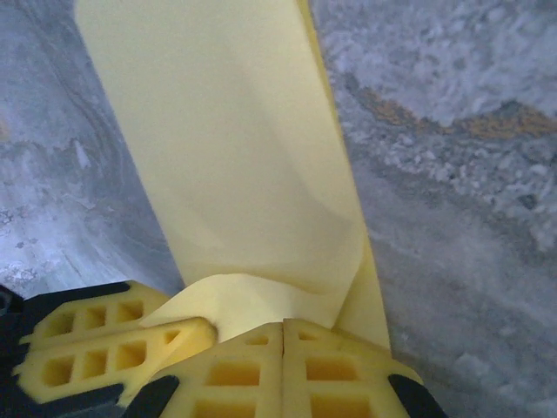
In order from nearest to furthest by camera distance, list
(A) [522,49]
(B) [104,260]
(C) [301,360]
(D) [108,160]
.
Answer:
(A) [522,49] → (C) [301,360] → (D) [108,160] → (B) [104,260]

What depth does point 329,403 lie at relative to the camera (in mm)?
59

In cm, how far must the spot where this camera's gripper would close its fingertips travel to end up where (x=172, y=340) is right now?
5.2

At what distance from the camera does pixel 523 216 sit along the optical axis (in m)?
0.050

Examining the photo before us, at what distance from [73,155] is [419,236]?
0.724 ft

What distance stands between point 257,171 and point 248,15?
0.037 metres

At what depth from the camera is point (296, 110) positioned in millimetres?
74

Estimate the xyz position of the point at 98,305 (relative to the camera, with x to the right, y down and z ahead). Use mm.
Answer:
(-73, 39, 136)

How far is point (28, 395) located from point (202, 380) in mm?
84

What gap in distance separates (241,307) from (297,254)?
1.60 inches

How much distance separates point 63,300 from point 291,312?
0.100 metres

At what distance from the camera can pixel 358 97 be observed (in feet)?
0.206

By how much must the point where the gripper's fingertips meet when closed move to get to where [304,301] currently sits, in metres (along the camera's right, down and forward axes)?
(0.006, -0.010, 0.001)

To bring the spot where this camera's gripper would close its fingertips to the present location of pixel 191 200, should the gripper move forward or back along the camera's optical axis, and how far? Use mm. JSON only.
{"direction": "forward", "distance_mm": 29}

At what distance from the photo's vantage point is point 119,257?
0.699 feet

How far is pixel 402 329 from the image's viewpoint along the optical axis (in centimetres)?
7.3

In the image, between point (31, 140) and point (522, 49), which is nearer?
point (522, 49)

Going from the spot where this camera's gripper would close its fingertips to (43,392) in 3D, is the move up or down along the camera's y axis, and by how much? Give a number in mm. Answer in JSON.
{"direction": "down", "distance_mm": 24}

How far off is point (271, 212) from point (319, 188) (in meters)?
0.020

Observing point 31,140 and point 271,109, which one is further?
point 31,140

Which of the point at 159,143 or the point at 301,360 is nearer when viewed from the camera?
the point at 301,360

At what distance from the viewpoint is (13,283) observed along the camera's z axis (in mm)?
621

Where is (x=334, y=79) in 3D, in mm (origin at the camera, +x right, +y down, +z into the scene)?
(11, -25, 65)

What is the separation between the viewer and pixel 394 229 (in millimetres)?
66

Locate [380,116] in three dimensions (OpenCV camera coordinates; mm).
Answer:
(18, -17, 61)

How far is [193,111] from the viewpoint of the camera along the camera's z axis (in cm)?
10.2

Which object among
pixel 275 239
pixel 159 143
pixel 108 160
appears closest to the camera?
pixel 275 239
